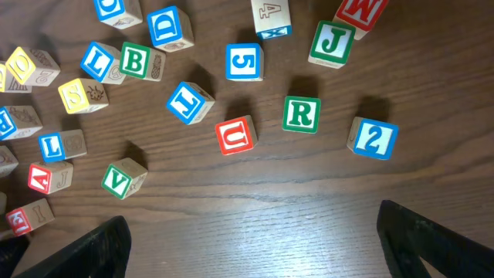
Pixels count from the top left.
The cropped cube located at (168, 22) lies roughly 0.20 metres from the fingertips.
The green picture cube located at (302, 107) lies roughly 0.14 metres from the fingertips.
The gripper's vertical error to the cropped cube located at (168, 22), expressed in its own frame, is 0.07 metres up.
